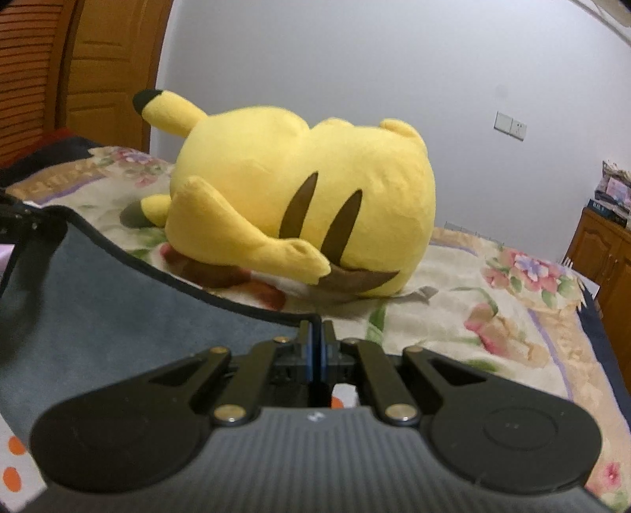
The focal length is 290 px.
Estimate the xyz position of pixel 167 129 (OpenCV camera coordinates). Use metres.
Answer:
(-0.239, -0.207, 0.390)

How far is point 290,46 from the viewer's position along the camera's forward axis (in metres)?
1.187

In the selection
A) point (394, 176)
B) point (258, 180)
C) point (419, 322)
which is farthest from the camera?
point (419, 322)

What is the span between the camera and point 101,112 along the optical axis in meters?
1.105

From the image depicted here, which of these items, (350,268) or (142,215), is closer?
(350,268)

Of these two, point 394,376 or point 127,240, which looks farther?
point 127,240

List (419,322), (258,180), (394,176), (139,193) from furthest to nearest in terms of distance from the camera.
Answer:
(139,193) > (419,322) > (258,180) > (394,176)

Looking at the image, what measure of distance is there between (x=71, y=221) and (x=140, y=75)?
171.1 centimetres

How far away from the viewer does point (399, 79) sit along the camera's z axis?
1.148 m

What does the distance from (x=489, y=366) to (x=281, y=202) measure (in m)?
0.334

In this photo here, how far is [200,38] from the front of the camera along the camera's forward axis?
124.3cm

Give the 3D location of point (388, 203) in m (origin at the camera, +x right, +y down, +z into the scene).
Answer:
(0.079, -0.062, 0.315)

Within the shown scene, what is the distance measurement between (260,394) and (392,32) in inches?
60.08

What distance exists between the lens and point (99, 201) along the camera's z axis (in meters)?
0.491

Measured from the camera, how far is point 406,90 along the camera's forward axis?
1162 millimetres

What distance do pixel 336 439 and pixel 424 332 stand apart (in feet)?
1.126

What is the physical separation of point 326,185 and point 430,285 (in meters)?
0.254

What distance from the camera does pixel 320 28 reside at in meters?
1.113

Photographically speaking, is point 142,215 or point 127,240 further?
point 142,215

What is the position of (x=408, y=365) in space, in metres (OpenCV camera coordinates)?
(0.027, 0.032, 0.080)

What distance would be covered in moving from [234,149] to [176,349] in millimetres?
266

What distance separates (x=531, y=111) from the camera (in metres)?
1.006

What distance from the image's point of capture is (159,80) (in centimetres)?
138.8
